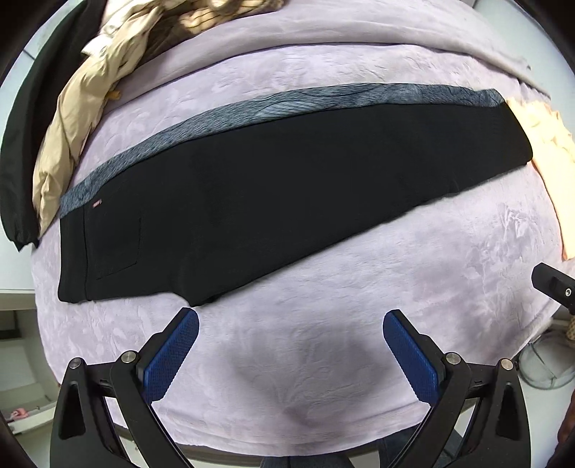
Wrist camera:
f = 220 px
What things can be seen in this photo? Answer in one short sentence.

There is a folded black garment on a pale lilac cloth, other fabrics around the edges, and black gripper jaws with blue pads.

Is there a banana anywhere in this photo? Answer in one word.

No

What is the distance between the camera and the lilac blanket at pixel (323, 324)?

about 7.6 inches

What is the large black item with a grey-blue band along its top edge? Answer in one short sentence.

It looks like a folded piece of black clothing, probably a pair of trousers.

